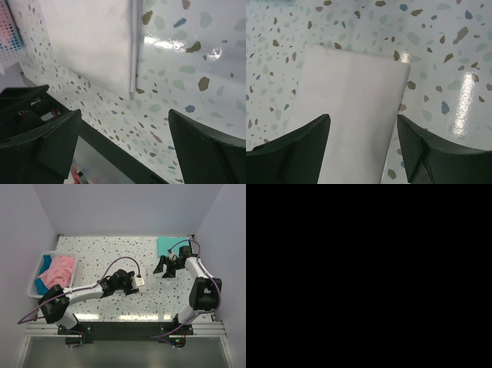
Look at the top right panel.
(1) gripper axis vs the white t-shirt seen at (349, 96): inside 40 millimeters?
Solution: no
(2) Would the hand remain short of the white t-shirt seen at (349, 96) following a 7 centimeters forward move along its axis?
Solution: yes
